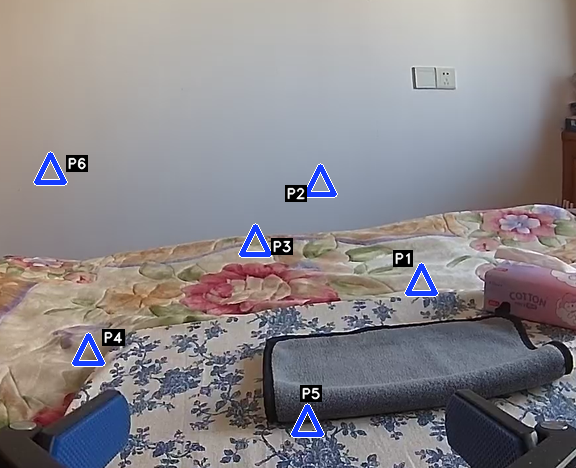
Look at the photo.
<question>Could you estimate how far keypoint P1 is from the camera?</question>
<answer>80.6 cm</answer>
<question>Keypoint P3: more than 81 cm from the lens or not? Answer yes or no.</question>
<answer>yes</answer>
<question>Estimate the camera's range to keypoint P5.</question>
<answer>39.8 cm</answer>
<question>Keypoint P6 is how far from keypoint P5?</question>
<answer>167.7 cm</answer>
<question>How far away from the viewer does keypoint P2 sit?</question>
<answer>180.8 cm</answer>
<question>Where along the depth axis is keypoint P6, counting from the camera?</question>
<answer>172.9 cm</answer>
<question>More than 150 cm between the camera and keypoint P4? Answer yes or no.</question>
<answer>no</answer>
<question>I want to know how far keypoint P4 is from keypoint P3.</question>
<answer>52.7 cm</answer>
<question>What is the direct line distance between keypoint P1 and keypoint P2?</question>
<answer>104.5 cm</answer>
